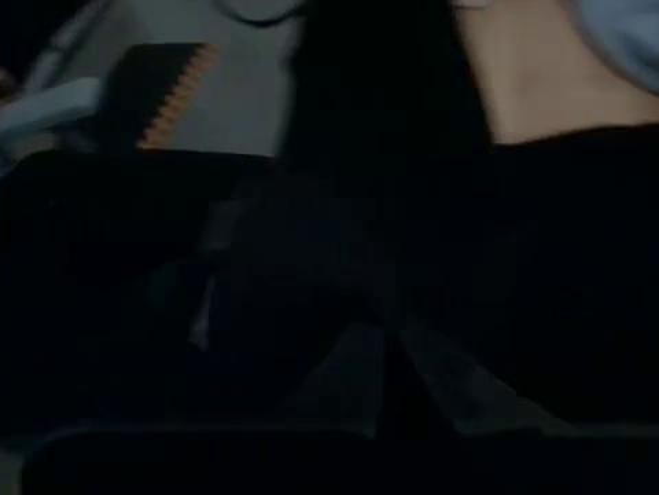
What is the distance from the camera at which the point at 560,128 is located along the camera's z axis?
0.36m

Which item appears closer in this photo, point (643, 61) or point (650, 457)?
point (650, 457)

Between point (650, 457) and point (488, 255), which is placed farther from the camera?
point (488, 255)

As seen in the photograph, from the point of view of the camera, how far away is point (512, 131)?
1.225 feet

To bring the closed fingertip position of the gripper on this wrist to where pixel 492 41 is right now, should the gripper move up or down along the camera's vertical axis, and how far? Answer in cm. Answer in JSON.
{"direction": "up", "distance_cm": 22.1}

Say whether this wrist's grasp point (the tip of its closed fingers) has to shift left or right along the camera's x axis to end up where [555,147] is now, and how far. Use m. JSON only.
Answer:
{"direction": "right", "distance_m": 0.168}

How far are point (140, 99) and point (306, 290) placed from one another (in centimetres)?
189.4

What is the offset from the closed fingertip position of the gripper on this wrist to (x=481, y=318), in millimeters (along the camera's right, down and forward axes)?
(87, 28, 184)

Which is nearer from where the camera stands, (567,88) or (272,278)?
(272,278)

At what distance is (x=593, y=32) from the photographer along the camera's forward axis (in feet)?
1.30

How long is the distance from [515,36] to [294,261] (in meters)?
0.37

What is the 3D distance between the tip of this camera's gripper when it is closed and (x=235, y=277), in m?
0.11

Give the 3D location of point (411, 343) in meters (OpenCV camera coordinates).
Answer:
(0.016, 0.018, 0.085)

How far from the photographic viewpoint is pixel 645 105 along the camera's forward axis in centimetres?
35.5

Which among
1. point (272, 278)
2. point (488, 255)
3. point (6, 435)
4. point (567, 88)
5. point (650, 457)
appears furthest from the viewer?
point (6, 435)

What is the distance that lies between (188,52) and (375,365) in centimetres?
212.6

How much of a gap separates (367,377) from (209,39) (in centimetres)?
218.4

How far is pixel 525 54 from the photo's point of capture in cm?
41.5

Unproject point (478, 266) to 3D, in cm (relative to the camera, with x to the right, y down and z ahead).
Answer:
(10.4, 1.3, 30.9)

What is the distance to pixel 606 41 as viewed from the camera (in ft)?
1.27

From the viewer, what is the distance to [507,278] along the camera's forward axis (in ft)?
0.99

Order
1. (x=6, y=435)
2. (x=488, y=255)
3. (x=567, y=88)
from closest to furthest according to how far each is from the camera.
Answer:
(x=488, y=255) → (x=567, y=88) → (x=6, y=435)

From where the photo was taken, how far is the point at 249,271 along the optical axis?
207mm

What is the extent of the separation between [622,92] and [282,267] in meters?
0.34

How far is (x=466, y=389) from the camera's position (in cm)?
6.5

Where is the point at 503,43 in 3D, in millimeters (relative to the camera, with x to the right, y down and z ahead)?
(170, -199, 429)
